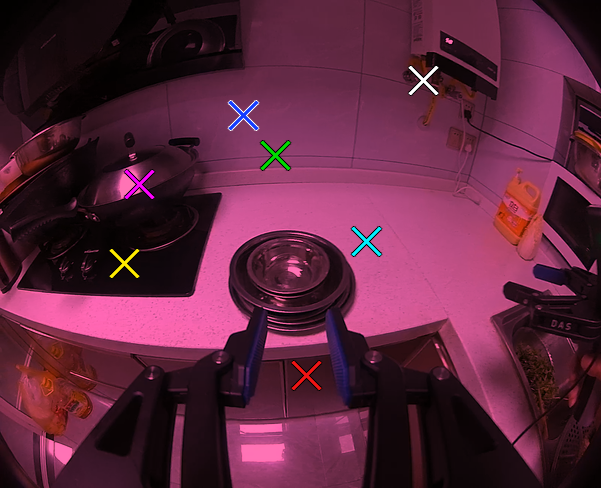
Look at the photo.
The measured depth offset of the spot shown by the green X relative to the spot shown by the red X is 244 millimetres.
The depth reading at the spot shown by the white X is 520 millimetres.
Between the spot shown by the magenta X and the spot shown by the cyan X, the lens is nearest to the spot shown by the magenta X.
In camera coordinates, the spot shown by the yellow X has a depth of 398 millimetres.
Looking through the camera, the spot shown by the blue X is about 576 millimetres away.
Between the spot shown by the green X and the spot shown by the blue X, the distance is 163 millimetres.
